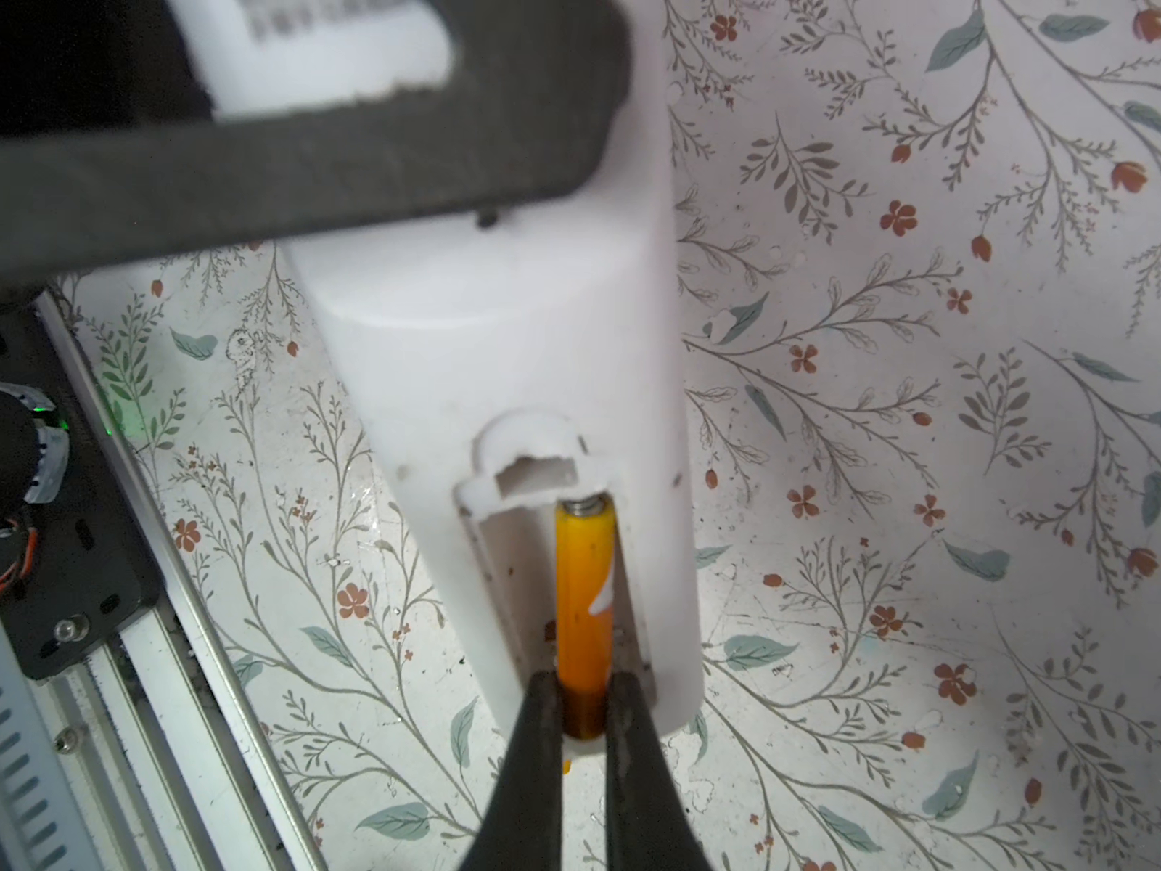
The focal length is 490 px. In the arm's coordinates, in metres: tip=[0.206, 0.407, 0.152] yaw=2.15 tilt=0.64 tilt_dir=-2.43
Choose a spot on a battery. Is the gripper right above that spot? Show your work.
Battery: at (585, 589)
Going straight down, the gripper lands at: (579, 701)
Error right in the image ~ 0.003 m
Error up in the image ~ 0.022 m
Image right, in the arm's axes = (cos(yaw), sin(yaw)) = (cos(2.15), sin(2.15)) = (-0.547, 0.837)
Image up, in the arm's axes = (-sin(yaw), cos(yaw)) = (-0.837, -0.547)
Move = error right * image right + error up * image up = 0.003 * (-0.547, 0.837) + 0.022 * (-0.837, -0.547) = (-0.020, -0.010) m
New position = tip + move = (0.206, 0.407) + (-0.020, -0.010) = (0.186, 0.397) m
Distance to move = sqrt((-0.020)**2 + (-0.010)**2) = 0.022 m
Lined up (within 0.02 m)? 0.022 >= 0.02, so no
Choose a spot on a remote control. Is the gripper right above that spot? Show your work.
Remote control: at (498, 339)
Going straight down, the gripper lands at: (579, 701)
Error right in the image ~ -0.005 m
Error up in the image ~ 0.053 m
Image right, in the arm's axes = (cos(yaw), sin(yaw)) = (cos(2.15), sin(2.15)) = (-0.547, 0.837)
Image up, in the arm's axes = (-sin(yaw), cos(yaw)) = (-0.837, -0.547)
Move = error right * image right + error up * image up = -0.005 * (-0.547, 0.837) + 0.053 * (-0.837, -0.547) = (-0.042, -0.033) m
New position = tip + move = (0.206, 0.407) + (-0.042, -0.033) = (0.164, 0.374) m
Distance to move = sqrt((-0.042)**2 + (-0.033)**2) = 0.053 m
Lined up (within 0.02 m)? 0.053 >= 0.02, so no
